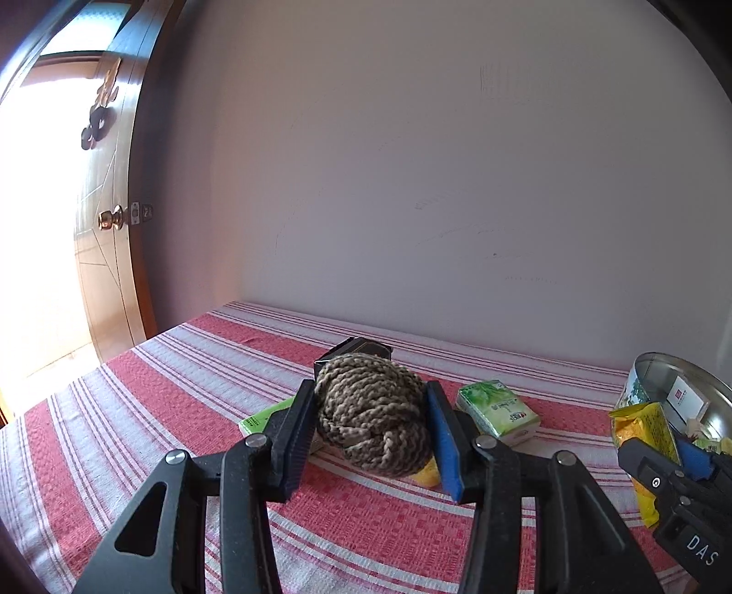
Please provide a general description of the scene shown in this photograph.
A black robotic gripper holds a bundle of coarse, brownish-grey cord above a surface covered with a red-and-white striped cloth. A few small packages lie on the cloth, and a metal container holding assorted items stands at the right. Behind them are a plain pale wall and an open wooden door with bright light coming through the doorway.
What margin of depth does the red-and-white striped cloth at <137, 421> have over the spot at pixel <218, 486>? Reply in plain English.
13.6 cm, approximately.
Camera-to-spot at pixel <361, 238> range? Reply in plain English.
Estimated at 42.6 cm.
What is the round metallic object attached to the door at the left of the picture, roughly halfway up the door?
A door knob.
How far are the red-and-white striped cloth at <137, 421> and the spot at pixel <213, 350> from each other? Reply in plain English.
My estimate is 16.2 cm.
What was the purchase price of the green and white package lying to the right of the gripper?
The purchase price of the package cannot be determined from this photograph.
